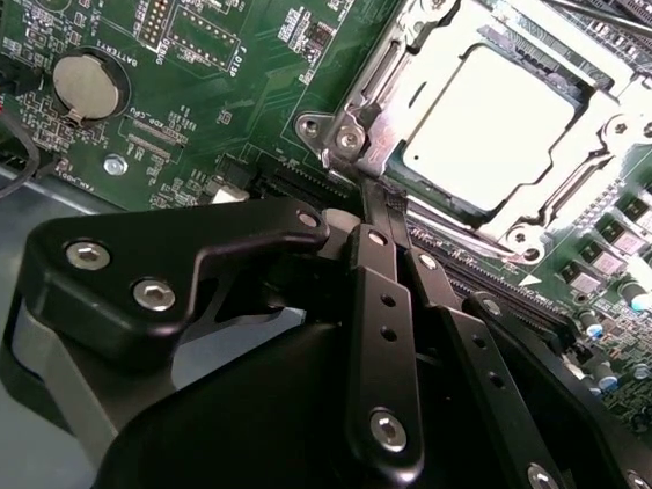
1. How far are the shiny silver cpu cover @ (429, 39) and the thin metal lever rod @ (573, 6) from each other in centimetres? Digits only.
4.1
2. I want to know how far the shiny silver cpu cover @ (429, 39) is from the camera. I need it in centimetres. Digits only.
12.6
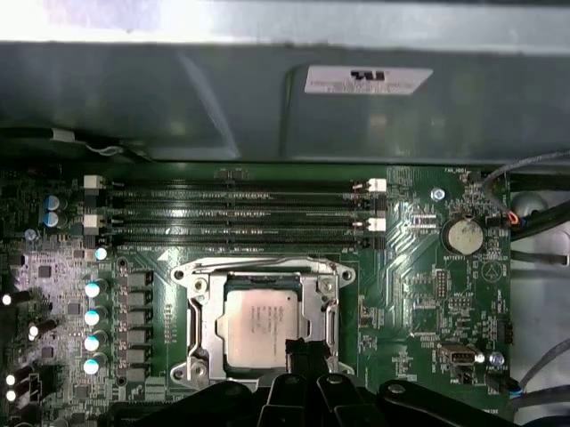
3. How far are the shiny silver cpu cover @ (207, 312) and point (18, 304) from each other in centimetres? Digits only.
10.7
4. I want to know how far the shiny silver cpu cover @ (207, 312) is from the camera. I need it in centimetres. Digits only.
19.1
